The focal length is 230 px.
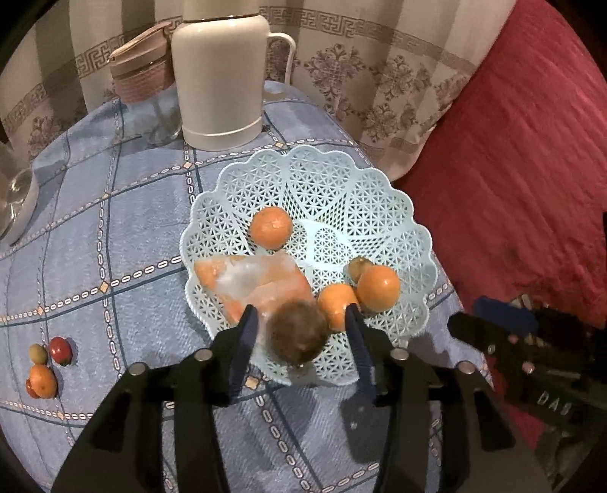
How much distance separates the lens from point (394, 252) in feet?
0.73

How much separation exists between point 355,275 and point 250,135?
9.29 inches

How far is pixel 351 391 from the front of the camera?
0.579ft

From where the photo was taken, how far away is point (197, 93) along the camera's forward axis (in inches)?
8.28

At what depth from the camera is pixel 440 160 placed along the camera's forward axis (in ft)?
2.64

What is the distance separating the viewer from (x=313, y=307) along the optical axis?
0.540 feet

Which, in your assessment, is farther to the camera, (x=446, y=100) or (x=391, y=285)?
(x=446, y=100)

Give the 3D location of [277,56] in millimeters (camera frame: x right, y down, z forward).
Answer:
(-55, -438, 393)

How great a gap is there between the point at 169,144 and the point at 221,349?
0.32m

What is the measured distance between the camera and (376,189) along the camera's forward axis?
0.23 meters

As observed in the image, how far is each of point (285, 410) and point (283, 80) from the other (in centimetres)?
61.5

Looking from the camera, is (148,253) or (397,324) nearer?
(397,324)

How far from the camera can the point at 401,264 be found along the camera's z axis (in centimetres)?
21.5

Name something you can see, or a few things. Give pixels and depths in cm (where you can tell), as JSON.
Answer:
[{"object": "pale blue lattice basket", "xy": [303, 155], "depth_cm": 22.9}, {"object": "orange fruit", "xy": [41, 379]}, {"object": "white thermos", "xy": [220, 76], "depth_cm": 19.5}, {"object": "round brown fruit", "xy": [298, 334], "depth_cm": 15.1}]

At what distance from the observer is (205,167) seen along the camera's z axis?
263mm

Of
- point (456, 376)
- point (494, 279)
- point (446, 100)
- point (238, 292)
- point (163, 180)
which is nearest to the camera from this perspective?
point (456, 376)

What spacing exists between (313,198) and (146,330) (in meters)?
0.22

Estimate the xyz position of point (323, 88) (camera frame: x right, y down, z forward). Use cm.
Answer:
(5.1, -36.8, 44.1)
